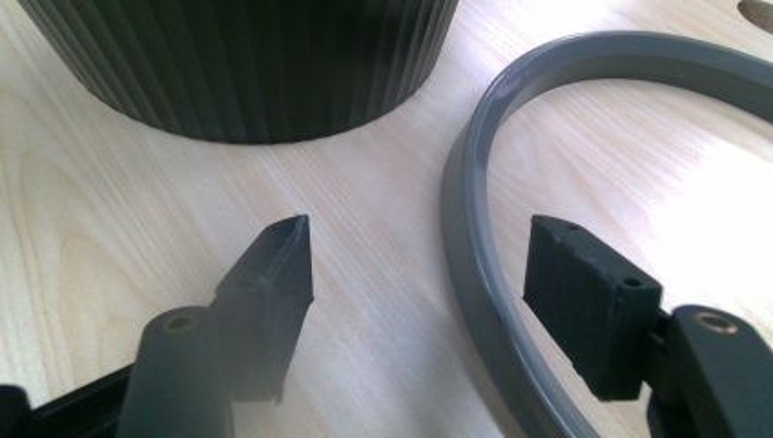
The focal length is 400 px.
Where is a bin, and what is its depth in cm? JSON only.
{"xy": [247, 62], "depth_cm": 13.3}
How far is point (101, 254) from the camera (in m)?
0.14
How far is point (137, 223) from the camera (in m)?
0.14
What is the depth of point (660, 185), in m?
0.19
